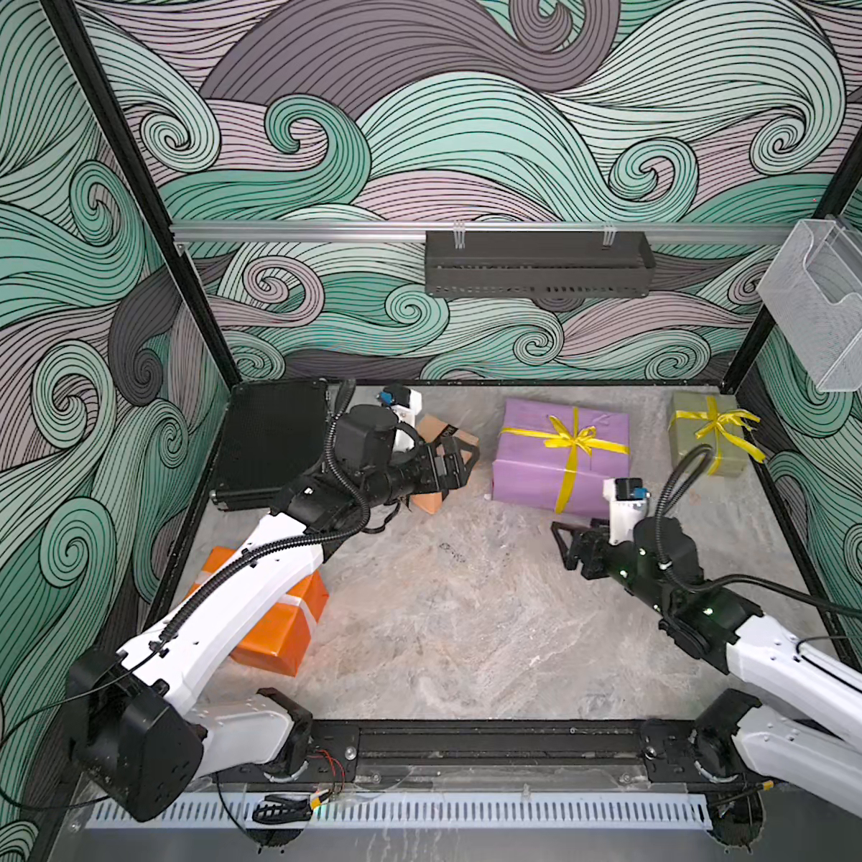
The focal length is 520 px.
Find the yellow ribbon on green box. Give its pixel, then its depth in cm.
(722, 424), 106.2 cm
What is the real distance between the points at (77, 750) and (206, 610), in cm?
14.0
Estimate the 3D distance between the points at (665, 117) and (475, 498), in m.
0.735
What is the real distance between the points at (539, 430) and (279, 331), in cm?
62.3
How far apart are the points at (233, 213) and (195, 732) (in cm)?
85.2
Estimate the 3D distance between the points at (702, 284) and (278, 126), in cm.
85.3
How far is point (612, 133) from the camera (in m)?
0.859
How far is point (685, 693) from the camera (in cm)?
80.8
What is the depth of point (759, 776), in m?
0.616
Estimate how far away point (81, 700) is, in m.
0.395
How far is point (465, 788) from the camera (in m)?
0.723
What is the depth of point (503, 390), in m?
1.225
